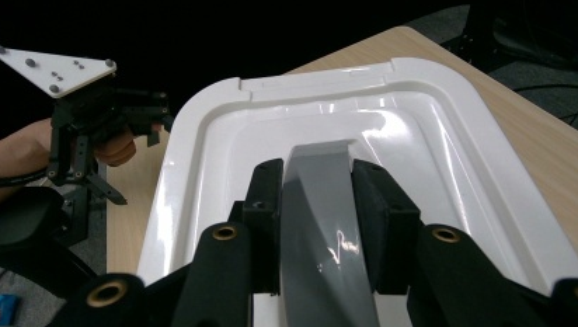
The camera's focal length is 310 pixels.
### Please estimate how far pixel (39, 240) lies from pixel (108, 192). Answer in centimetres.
18.8 centimetres

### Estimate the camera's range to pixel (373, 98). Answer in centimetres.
The camera is 17.2 centimetres from pixel (373, 98).

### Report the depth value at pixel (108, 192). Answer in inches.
Around 11.6 inches.

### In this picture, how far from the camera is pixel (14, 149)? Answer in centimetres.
37.4 centimetres.

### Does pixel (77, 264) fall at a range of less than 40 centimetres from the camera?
no

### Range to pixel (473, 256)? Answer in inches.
I'd estimate 2.4 inches.

